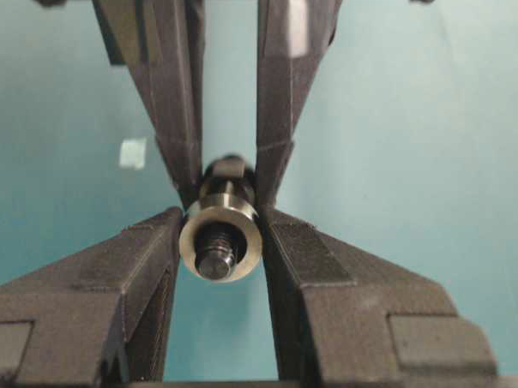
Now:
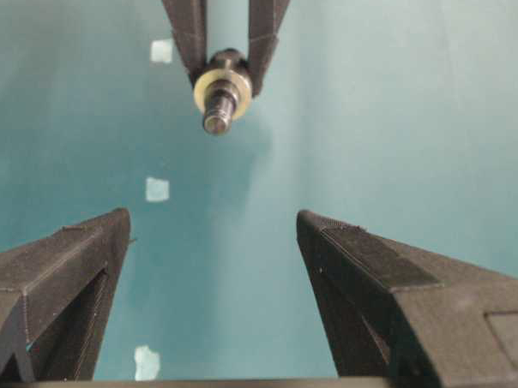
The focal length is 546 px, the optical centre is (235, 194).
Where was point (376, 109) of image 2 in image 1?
[403, 203]
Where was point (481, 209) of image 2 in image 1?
out of view
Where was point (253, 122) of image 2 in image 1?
hidden
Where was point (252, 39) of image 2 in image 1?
[261, 147]
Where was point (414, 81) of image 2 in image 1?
[447, 168]
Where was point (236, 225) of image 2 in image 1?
[235, 358]
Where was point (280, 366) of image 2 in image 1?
out of view
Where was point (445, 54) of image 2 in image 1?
[480, 135]
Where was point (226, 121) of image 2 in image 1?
[229, 263]
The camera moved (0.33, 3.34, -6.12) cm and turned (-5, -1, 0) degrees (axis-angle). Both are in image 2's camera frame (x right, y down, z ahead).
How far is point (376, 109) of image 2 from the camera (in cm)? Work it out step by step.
Match in image 1: (403, 203)
Lens distortion: small
Corrected for the turn = (403, 203) rotated by (5, 1, 0) degrees = (414, 155)
Parallax in y = 155 - 109 = 46 px
Pixels from centre = 155 - 194 = -39 px
Depth = (focal length · move down - pixels from centre · move ahead) / parallax = (546 · 3.34 - (-39) · (-6.12)) / 46 = (1823.64 - 238.68) / 46 = 1584.96 / 46 = 34.5 cm
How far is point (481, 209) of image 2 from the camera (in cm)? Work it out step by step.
Match in image 1: out of view, so can't triangulate
Estimated depth ≈ 31.8 cm
